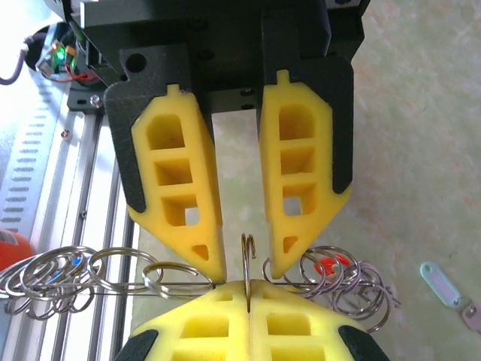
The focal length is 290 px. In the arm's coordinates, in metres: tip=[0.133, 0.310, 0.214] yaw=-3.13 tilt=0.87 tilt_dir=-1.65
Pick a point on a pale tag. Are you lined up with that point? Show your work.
Pale tag: at (440, 277)
Spot straight below the gripper: (225, 308)
Offset right in the image ≈ 0.222 m
Offset up in the image ≈ 0.024 m
Image right, in the arm's axes = (cos(yaw), sin(yaw)) = (cos(-3.13), sin(-3.13)) = (-1.000, -0.012)
Image up, in the arm's axes = (-sin(yaw), cos(yaw)) = (0.012, -1.000)
Move = offset right × image right + offset up × image up = 0.222 × (-1.000, -0.012) + 0.024 × (0.012, -1.000) = (-0.222, -0.027) m
New position = tip + move = (0.133, 0.310) + (-0.222, -0.027) = (-0.089, 0.283) m
Length of the move = √((-0.222)² + (-0.027)²) = 0.224 m
Lined up (within 0.02 m)? 0.224 ≥ 0.02, so no
